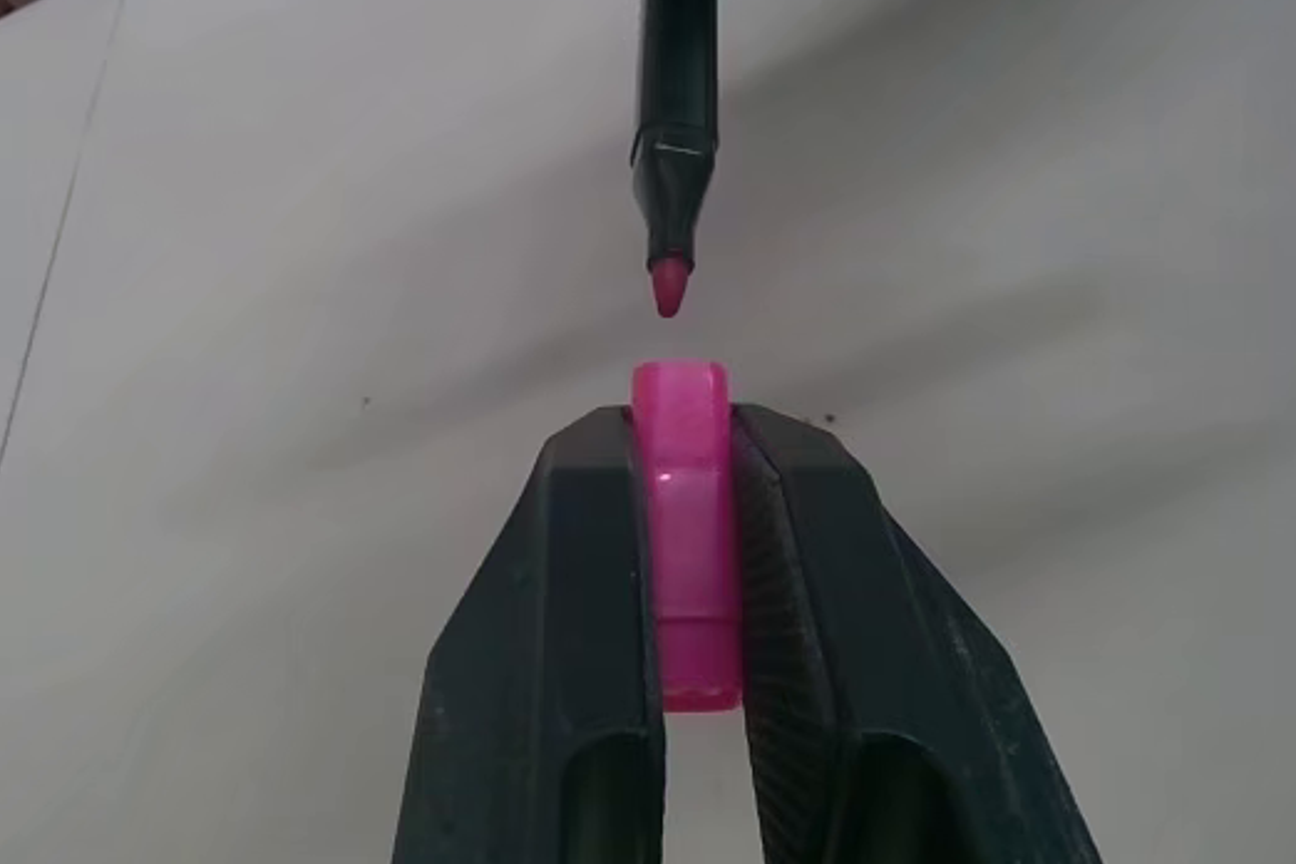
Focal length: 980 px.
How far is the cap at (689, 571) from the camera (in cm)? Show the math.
Physical size ~ 3.2 cm
Opposite edges: (677, 360), (698, 712)
Apparent size = sqrt((698 - 677)**2 + (712 - 360)**2) = 353 px
Depth = focal length * physical size / apparent size = 980 * 3.2 / 353 = 8.9 cm
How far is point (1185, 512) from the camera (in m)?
0.15
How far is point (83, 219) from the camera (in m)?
0.36
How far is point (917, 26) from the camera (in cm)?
25.6
